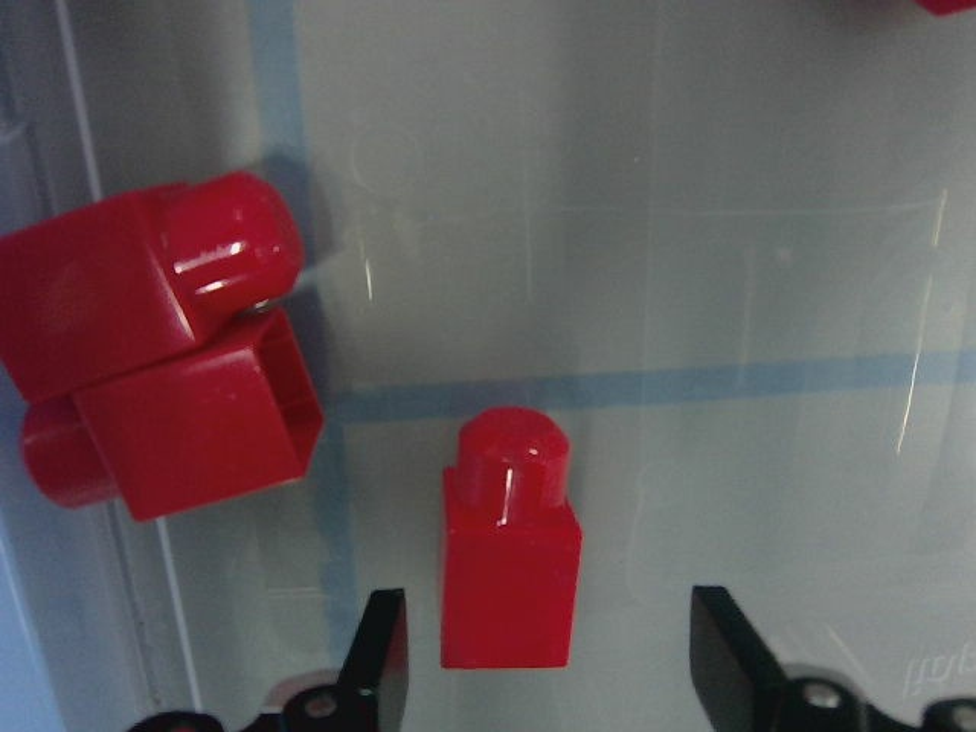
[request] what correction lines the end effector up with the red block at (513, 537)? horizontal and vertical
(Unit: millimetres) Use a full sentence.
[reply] Centering the claw on the red block at (513, 537) means moving it 8 millimetres left and 20 millimetres up.
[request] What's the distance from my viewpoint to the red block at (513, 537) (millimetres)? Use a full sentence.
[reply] The red block at (513, 537) sits 157 millimetres from the camera.
